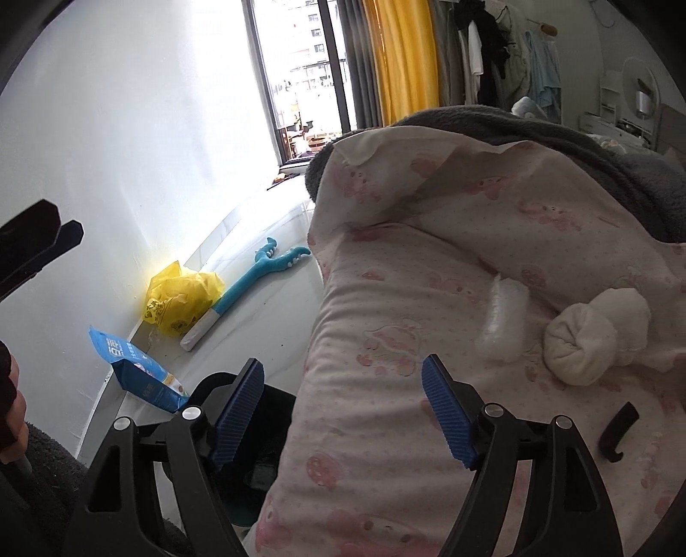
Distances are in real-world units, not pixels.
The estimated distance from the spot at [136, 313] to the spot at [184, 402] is 17.6 inches.
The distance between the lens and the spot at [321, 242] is 14.6 inches.
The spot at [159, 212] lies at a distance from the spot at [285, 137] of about 62.8 inches.
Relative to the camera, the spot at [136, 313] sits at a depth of 31.7 inches.
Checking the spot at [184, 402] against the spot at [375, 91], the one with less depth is the spot at [184, 402].
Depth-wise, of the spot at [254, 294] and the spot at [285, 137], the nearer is the spot at [254, 294].
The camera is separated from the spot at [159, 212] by 35.8 inches.
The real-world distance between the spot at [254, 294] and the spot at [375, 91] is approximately 59.2 inches.
